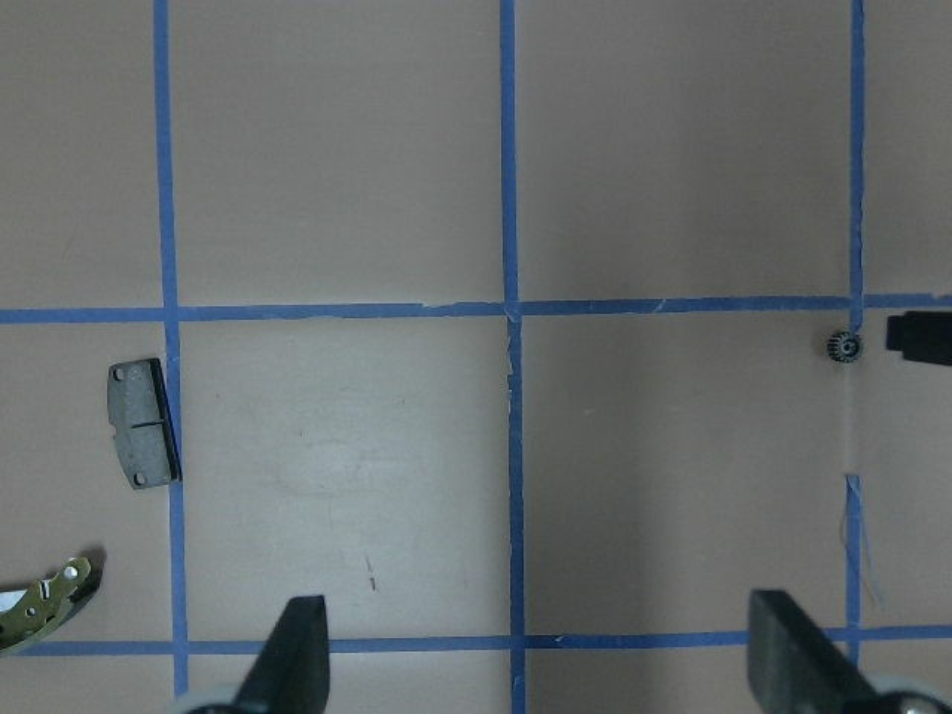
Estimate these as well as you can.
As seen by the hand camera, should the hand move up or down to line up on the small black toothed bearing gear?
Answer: up
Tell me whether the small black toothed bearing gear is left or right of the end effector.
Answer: right
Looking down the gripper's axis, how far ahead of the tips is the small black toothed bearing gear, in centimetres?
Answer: 32.6 cm
